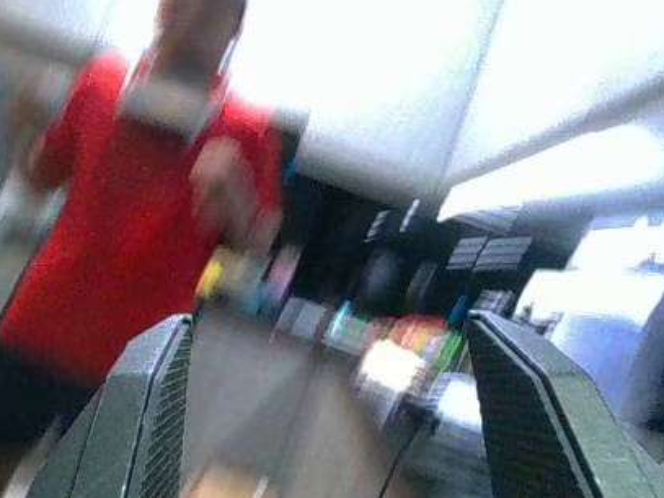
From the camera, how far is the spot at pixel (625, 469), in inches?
~3.0 inches
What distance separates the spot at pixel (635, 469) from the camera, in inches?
~3.0 inches
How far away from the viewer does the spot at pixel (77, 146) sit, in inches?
~44.9 inches
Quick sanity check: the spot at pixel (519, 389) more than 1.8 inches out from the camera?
Yes
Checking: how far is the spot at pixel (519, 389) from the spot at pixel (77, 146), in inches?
~46.1 inches
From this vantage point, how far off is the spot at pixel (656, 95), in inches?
~40.3 inches
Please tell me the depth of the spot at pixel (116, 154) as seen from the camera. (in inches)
~43.7 inches
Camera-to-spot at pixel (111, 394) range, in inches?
~3.2 inches
